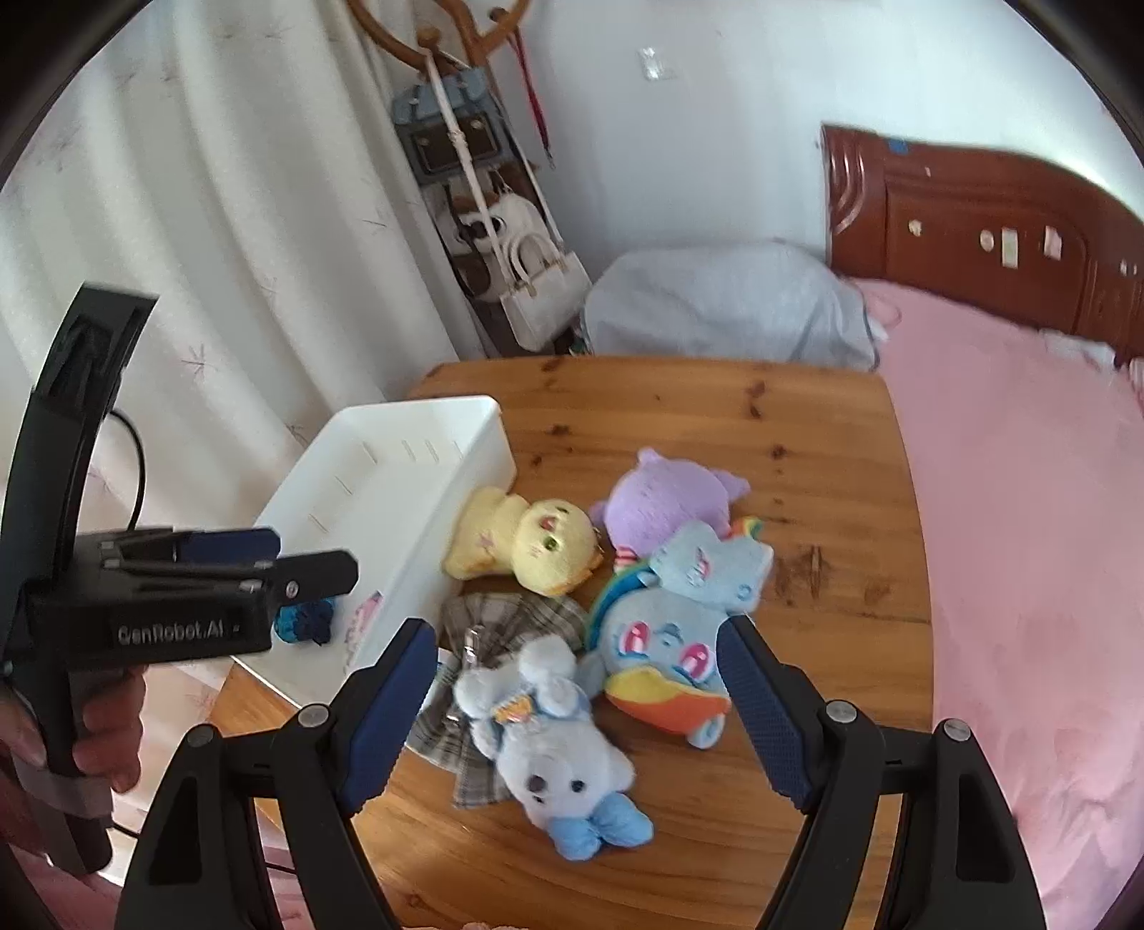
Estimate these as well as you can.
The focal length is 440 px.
### Is there more horizontal room between the white bin at (383, 486) and the left edge of the photo than between it and the right edge?
no

### A puck slides from the white bin at (383, 486) horizontally toward the right border of the image. Will it go over the image's central vertical line?
yes

